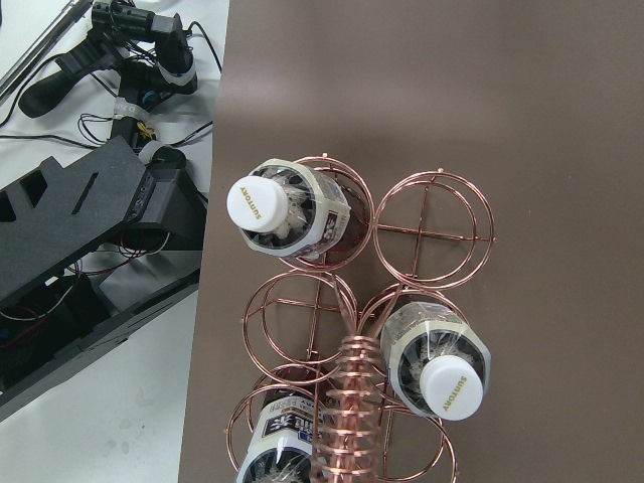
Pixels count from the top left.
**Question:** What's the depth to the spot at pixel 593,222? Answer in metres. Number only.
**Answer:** 0.44

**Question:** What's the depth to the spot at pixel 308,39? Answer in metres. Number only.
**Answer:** 0.46

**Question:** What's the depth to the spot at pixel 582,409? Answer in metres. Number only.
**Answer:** 0.44

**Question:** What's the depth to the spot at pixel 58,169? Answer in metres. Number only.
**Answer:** 0.49

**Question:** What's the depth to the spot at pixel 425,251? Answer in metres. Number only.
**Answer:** 0.45

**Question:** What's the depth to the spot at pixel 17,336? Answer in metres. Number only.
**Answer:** 0.49

